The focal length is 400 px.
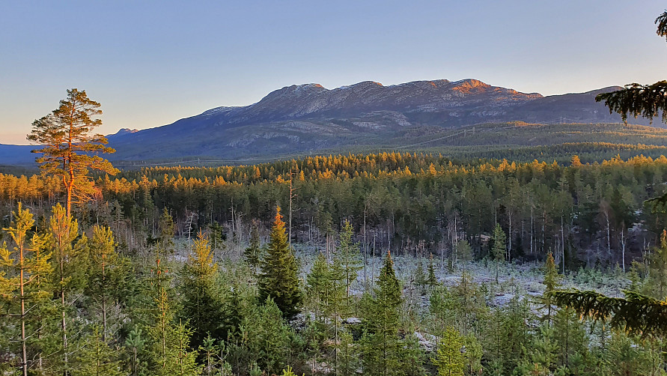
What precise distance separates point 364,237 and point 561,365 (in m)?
47.3

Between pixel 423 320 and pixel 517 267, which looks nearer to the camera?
pixel 423 320

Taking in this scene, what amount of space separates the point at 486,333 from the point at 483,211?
47.5m

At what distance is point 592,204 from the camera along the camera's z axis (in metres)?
58.9

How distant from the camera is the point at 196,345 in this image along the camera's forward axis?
20.2 m

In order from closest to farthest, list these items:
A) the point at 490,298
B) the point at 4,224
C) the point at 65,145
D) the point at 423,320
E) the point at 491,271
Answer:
the point at 65,145 → the point at 423,320 → the point at 490,298 → the point at 491,271 → the point at 4,224

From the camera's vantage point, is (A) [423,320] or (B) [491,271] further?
(B) [491,271]

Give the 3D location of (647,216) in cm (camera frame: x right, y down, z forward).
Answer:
(4199, 386, 5271)

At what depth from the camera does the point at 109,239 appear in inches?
878

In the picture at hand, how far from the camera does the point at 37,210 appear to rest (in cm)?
6759

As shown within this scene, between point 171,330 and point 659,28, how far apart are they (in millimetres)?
14648

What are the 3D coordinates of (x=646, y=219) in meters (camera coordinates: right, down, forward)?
(42.38, 4.20, 53.34)

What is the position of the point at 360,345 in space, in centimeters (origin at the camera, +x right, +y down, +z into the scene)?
(118, 684, 1751)

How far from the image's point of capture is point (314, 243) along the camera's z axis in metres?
77.4

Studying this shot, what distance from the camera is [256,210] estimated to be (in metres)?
80.0

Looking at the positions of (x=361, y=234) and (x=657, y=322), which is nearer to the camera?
(x=657, y=322)

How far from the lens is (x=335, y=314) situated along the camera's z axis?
19418mm

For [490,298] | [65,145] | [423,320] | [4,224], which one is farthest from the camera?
[4,224]

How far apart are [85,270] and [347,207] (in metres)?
53.6

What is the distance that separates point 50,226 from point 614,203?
209ft

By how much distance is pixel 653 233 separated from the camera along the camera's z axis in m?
51.6

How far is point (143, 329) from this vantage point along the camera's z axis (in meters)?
20.0

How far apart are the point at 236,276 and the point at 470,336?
63.7 ft
